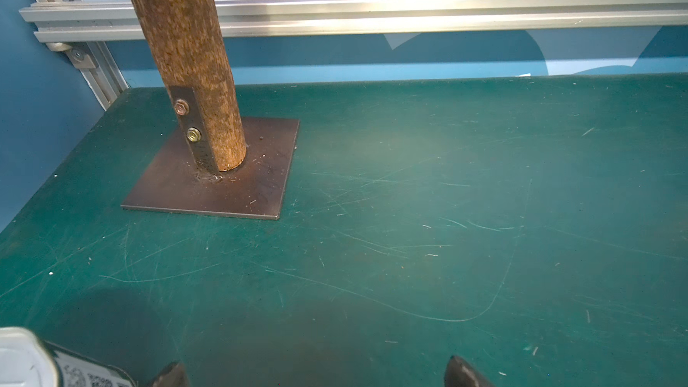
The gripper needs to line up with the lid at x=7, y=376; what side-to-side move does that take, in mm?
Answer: Something like 119 millimetres left.
